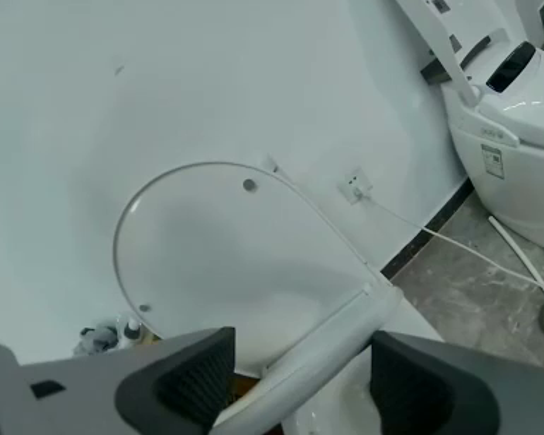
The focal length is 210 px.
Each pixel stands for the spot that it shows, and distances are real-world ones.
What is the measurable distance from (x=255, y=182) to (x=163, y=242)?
0.514 ft

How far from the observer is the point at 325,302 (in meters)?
0.366

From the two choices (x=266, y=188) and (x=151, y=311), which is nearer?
(x=266, y=188)

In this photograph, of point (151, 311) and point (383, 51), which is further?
point (383, 51)

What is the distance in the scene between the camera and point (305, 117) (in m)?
0.478

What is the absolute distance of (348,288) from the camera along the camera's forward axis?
0.361 m

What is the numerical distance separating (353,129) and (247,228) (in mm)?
406

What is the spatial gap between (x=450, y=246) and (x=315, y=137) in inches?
25.82

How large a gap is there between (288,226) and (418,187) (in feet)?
1.888

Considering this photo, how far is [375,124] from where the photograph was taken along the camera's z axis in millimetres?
512

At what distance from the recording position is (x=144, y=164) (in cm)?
44.8

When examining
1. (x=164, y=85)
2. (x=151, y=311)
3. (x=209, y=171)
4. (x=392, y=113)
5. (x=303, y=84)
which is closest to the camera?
(x=209, y=171)

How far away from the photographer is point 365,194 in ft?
1.898

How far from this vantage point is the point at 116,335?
0.571m

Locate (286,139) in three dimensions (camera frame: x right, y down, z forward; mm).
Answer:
(31, -186, 490)

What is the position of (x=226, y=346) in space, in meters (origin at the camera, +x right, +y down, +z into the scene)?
(-0.021, 0.058, 0.087)

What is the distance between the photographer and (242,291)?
0.332 metres

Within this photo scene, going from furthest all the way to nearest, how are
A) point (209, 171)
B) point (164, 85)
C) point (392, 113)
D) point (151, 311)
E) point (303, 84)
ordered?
point (392, 113) → point (303, 84) → point (164, 85) → point (151, 311) → point (209, 171)

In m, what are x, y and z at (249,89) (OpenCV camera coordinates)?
(-0.054, -0.280, 0.431)

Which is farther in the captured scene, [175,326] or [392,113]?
[392,113]

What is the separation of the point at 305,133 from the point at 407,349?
0.501 metres

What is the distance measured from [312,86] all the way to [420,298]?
757mm

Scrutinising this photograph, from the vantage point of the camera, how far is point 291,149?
501mm
